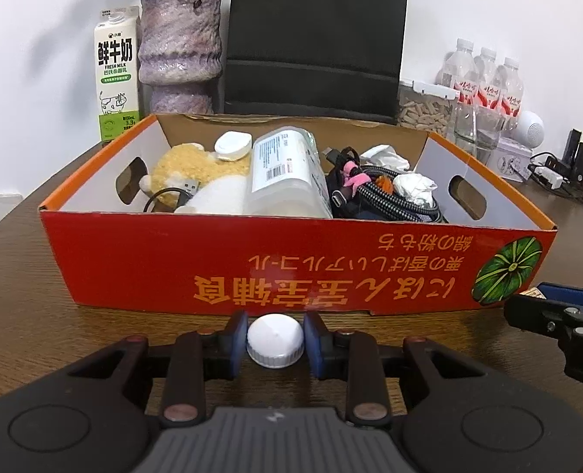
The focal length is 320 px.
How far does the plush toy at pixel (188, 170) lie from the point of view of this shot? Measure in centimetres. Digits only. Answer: 24.6
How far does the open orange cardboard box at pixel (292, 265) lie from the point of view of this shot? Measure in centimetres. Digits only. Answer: 16.2
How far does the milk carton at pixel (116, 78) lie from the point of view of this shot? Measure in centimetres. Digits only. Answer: 42.2
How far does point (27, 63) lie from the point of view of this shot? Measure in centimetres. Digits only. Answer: 45.2
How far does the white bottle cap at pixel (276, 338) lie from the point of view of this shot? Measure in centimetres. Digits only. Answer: 13.8
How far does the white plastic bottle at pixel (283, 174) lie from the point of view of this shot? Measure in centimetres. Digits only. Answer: 18.8
